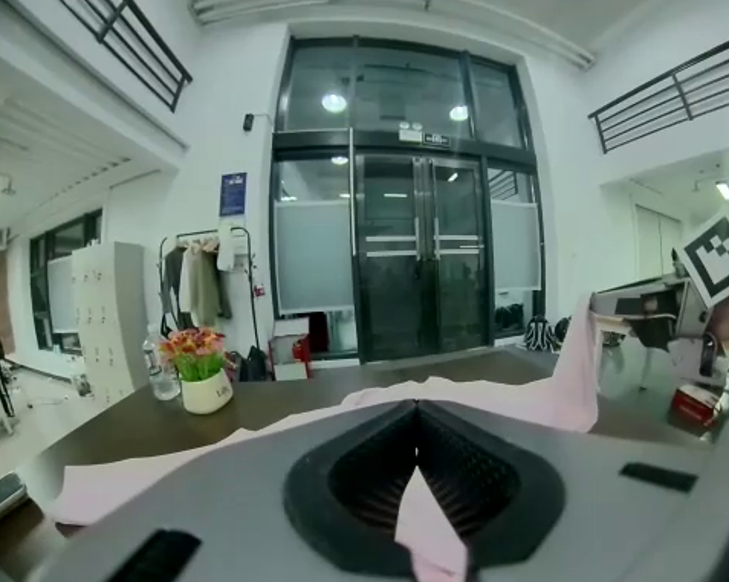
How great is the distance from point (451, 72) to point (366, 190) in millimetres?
2350

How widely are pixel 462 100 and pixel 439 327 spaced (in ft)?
10.41

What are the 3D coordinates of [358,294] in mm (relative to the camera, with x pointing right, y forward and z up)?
(-68, 2541, -34)

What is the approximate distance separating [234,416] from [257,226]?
83.48 inches

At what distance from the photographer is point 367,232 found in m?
2.55

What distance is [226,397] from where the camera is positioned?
52.3 cm

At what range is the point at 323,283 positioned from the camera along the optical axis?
8.613 feet

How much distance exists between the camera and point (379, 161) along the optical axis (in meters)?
2.47

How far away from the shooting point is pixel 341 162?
2517 millimetres

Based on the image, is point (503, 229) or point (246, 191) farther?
point (503, 229)

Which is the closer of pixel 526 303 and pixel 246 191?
pixel 246 191

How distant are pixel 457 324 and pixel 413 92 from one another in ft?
10.31

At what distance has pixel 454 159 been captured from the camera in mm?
2467

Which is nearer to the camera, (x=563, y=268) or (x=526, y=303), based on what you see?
(x=563, y=268)

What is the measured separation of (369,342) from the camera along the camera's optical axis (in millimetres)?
2640

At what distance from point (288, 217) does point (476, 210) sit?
2.24 m

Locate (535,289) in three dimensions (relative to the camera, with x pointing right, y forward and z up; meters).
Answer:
(2.365, 2.665, 0.012)

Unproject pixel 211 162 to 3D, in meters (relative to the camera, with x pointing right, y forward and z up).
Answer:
(-1.694, 2.154, 1.342)

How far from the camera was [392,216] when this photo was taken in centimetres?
253.1

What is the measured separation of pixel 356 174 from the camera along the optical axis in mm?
2483

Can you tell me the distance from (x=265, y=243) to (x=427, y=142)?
85.05 inches
